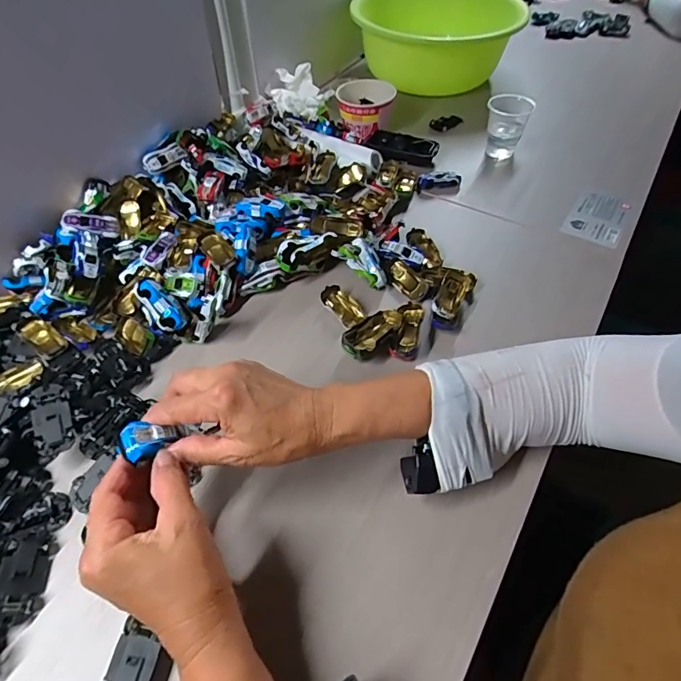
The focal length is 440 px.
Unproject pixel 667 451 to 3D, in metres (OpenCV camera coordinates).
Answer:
(0.224, 0.075, 0.311)

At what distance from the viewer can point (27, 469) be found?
15.46 inches

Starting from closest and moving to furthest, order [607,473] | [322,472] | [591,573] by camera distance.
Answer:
1. [591,573]
2. [322,472]
3. [607,473]

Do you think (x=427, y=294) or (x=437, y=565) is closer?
(x=437, y=565)

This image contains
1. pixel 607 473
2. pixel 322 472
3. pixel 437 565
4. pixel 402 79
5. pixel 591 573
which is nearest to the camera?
pixel 591 573

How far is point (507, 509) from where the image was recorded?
0.365 m

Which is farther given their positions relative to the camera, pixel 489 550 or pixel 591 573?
pixel 489 550

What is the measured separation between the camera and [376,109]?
655 mm

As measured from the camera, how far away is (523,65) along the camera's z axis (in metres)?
0.755

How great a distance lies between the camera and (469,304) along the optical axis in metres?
0.502

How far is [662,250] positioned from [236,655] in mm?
1170

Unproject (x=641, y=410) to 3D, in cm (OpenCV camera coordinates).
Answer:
(19.9, 4.6, 29.9)

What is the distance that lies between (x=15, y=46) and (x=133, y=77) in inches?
6.22

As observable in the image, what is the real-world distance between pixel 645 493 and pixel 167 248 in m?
0.575

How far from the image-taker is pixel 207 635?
0.853 ft

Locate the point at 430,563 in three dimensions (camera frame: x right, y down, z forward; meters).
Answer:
(0.068, 0.169, 0.345)

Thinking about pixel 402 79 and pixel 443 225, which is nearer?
pixel 443 225

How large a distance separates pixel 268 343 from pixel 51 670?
1.002 feet

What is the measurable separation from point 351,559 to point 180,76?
0.690m

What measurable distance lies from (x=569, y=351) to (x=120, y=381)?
1.355ft

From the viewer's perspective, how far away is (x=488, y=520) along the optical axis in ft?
1.187

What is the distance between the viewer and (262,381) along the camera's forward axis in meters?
0.328

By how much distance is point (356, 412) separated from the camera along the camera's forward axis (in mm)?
330
